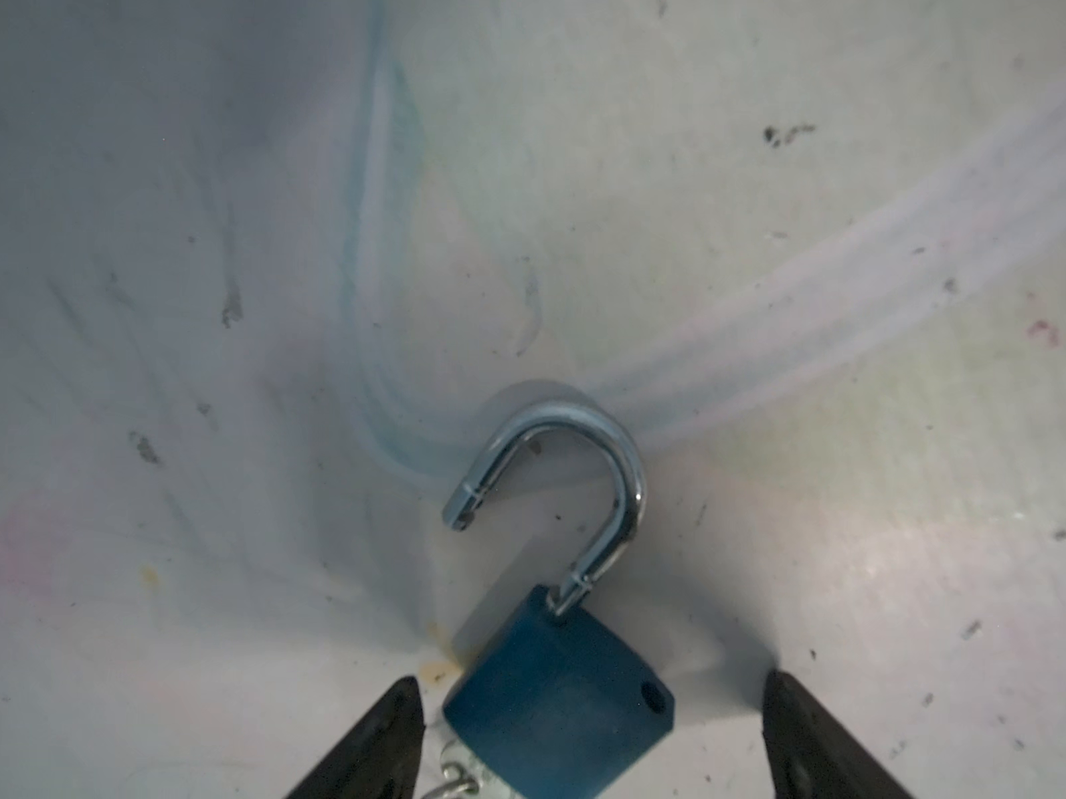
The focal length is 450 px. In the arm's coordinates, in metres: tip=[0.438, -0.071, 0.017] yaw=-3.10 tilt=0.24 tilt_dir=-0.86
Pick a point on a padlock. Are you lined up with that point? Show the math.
Padlock: pixel (561, 705)
Spot straight below the gripper: (586, 696)
Gap right in the image ≈ -0.004 m
Gap up in the image ≈ 0.002 m
Image right, in the arm's axes = (cos(yaw), sin(yaw)) = (cos(-3.10), sin(-3.10)) = (-0.999, -0.042)
Image up, in the arm's axes = (-sin(yaw), cos(yaw)) = (0.042, -0.999)
Move = gap right * image right + gap up * image up = -0.004 * (-0.999, -0.042) + 0.002 * (0.042, -0.999) = (0.004, -0.002) m
Goal = tip + move = (0.438, -0.071) + (0.004, -0.002) = (0.442, -0.073) m
Distance to move = sqrt(0.004^2 + (-0.002)^2) = 0.004 m
Lined up (within 0.02 m)? 0.004 < 0.02, so yes
